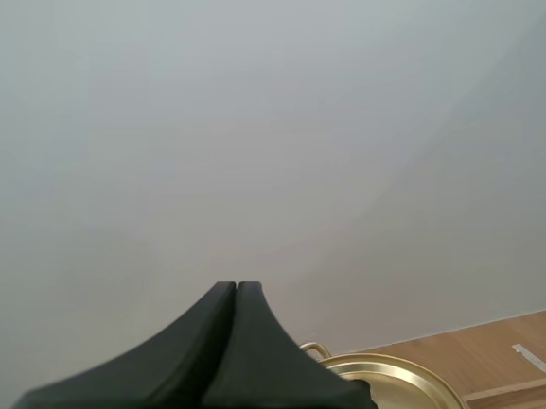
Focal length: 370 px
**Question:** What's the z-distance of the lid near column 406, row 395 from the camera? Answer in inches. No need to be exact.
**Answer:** 13 inches.

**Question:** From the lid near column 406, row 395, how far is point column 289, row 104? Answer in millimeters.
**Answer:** 336 millimeters.

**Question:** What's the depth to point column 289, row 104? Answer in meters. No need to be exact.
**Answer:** 0.45 meters.

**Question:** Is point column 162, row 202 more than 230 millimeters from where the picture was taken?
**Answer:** Yes.

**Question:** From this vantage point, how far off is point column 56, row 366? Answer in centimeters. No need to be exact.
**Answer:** 50 centimeters.

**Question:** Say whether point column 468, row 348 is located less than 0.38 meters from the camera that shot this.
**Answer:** No.

